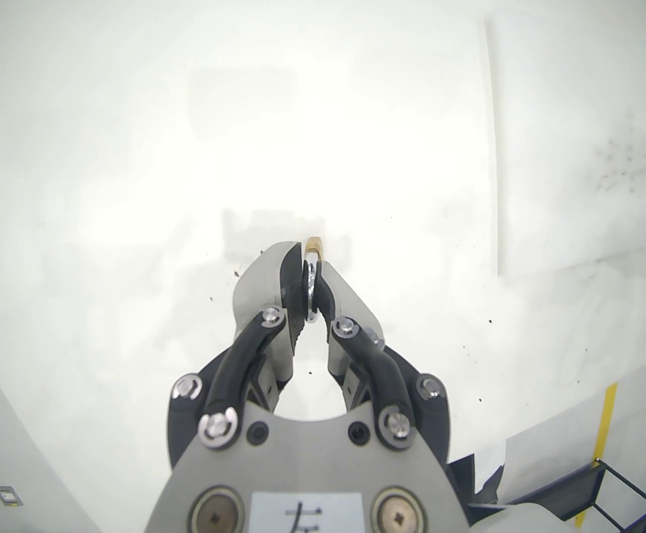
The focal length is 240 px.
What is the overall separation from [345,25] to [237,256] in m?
0.163

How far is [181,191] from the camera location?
15.1 centimetres

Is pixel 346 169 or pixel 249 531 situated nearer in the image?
pixel 249 531

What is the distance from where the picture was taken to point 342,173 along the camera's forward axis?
16.2 cm

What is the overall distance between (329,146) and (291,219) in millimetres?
54

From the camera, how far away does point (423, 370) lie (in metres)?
0.207

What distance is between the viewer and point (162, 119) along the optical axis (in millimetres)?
140

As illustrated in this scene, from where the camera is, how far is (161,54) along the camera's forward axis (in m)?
0.132

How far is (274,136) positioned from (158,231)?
96mm

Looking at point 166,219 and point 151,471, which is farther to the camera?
point 151,471

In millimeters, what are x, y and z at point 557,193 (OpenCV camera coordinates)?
(202, -61, 186)

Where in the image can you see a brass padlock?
(313, 246)

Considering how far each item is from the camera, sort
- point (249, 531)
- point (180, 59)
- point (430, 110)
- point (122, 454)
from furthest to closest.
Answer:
1. point (122, 454)
2. point (430, 110)
3. point (180, 59)
4. point (249, 531)

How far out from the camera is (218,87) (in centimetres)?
14.1

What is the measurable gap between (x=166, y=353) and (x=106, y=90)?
17.3 centimetres

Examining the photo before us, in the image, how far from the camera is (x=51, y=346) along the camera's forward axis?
159mm

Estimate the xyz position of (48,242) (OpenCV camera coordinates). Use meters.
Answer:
(-0.172, -0.016, 0.145)

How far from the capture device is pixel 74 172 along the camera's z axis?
139 millimetres
